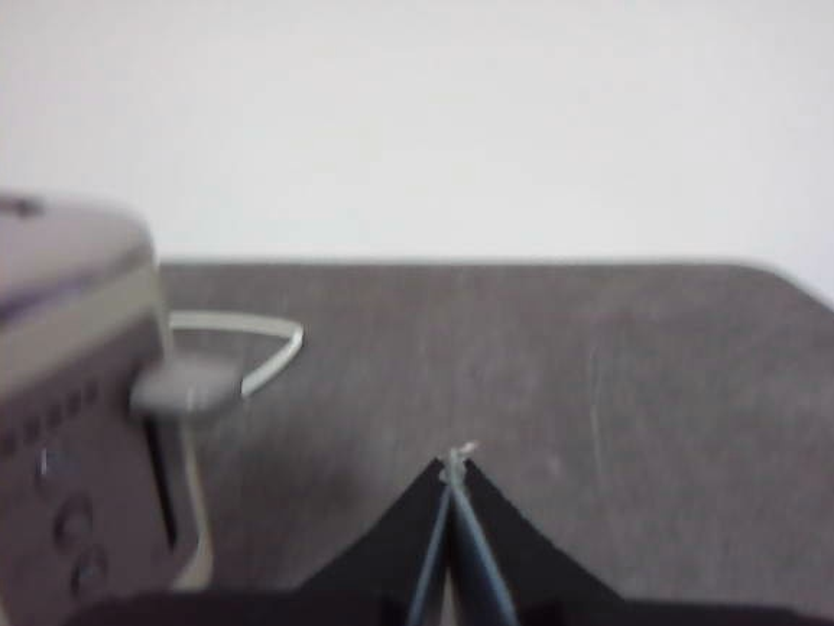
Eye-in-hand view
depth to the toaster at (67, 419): 7.3 inches
